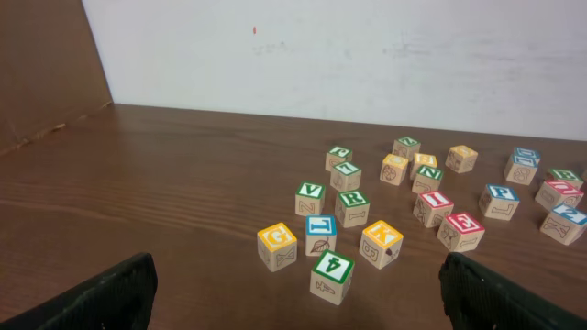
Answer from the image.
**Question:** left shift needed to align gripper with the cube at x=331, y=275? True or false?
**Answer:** false

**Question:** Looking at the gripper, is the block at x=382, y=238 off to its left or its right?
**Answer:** right

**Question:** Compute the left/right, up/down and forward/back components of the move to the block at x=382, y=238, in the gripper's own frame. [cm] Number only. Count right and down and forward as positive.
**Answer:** [8.6, 12.2, 16.1]

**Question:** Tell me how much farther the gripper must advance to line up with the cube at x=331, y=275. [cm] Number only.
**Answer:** 11.8

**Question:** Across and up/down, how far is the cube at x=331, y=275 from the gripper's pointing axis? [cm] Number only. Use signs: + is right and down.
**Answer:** [3.2, 12.5]

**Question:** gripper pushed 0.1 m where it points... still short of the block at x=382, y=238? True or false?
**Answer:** true

